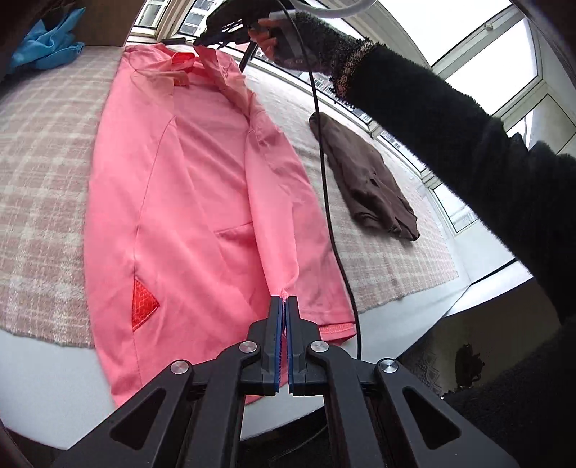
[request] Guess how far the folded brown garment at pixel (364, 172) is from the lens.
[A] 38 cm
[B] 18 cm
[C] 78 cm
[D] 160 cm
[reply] A
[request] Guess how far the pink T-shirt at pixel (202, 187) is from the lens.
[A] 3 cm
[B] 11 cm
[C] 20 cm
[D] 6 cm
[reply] C
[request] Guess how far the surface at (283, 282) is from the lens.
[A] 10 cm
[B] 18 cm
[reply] B
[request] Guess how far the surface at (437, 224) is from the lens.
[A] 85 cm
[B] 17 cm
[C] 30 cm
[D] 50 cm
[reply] A
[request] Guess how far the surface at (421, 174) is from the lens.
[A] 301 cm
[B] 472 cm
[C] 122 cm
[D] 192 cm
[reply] C
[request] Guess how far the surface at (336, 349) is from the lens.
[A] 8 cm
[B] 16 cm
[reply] A
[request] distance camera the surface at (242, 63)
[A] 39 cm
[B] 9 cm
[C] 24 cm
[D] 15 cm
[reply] A
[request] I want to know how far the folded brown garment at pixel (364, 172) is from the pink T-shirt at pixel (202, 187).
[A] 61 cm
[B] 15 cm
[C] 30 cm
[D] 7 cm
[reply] C
